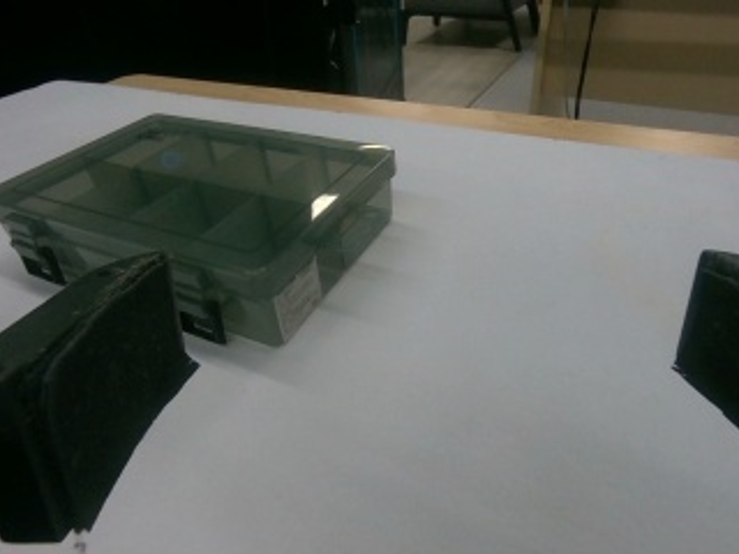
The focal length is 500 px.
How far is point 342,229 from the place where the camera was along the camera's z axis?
0.257 m

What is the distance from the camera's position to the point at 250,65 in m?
1.405

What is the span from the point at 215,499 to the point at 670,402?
177 millimetres

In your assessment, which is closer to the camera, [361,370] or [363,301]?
[361,370]

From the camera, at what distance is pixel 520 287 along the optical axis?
259 millimetres

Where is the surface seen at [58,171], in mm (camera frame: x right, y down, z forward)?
(-187, -64, 312)

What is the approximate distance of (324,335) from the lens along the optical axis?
0.243 m

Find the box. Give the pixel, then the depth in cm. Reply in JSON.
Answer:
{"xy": [199, 213], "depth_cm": 30.0}

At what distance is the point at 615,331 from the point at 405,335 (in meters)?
0.098

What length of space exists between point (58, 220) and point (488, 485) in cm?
23.8

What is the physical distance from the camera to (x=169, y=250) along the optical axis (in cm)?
22.8

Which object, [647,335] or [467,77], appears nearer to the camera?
[647,335]

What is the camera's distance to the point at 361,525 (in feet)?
0.553

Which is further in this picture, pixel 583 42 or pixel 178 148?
pixel 583 42

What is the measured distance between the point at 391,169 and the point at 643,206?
16.3 centimetres

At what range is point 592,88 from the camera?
142.6cm

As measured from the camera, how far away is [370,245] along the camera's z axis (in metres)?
0.302

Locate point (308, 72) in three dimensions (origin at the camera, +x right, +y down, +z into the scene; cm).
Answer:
(-18.6, -62.9, 155.3)
